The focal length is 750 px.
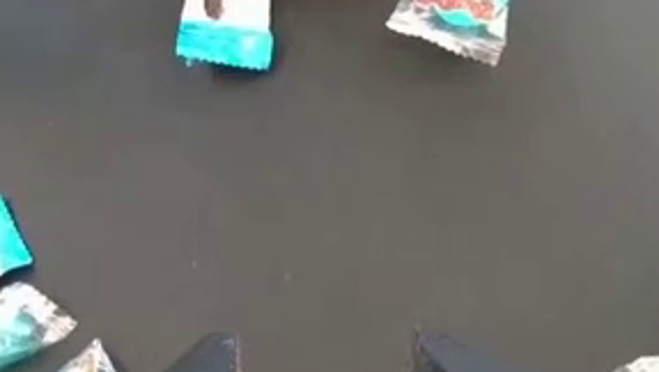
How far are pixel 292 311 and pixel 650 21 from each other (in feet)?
0.479

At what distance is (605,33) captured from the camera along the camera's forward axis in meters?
0.247

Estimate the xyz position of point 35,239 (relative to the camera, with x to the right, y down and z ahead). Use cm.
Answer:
(-11.6, 2.1, 28.3)

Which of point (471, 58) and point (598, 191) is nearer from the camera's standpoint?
point (598, 191)

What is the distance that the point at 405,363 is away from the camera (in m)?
0.235

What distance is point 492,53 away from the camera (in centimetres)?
24.8

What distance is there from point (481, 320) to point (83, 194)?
6.13 inches

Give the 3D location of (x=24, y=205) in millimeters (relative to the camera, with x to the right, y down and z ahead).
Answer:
(-123, 8, 289)

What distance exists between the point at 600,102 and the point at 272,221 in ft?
0.369

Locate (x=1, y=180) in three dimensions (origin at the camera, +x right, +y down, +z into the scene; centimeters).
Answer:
(-13.5, -0.3, 29.5)

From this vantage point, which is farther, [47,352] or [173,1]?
[173,1]

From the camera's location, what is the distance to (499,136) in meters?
0.247

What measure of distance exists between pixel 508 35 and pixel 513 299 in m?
0.087

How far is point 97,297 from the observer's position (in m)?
0.270

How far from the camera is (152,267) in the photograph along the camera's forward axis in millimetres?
267

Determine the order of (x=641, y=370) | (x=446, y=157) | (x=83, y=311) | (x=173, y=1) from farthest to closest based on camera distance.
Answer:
(x=173, y=1), (x=83, y=311), (x=446, y=157), (x=641, y=370)

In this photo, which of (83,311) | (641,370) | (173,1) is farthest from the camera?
(173,1)

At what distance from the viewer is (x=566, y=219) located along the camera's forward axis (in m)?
0.235

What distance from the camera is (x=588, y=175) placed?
0.237 m

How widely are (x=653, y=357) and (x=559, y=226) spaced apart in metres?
0.046

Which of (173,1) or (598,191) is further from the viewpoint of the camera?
(173,1)

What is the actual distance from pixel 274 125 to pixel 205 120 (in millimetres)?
28

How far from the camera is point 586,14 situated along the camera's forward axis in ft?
0.820
